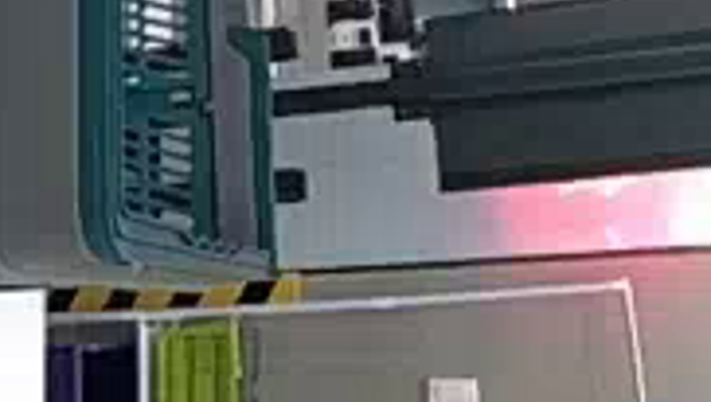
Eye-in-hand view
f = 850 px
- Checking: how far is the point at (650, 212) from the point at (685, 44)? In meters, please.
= 0.840
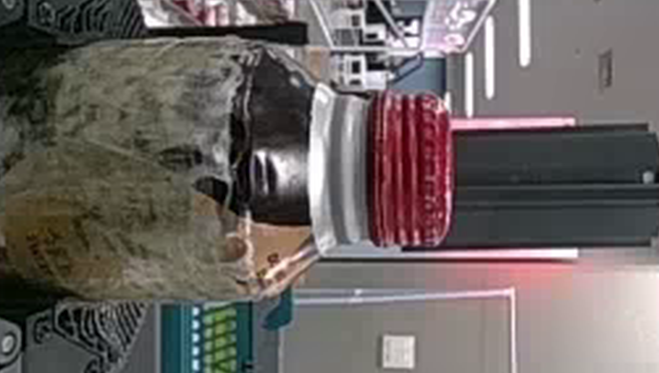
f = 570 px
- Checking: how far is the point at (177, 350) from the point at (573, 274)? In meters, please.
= 1.973
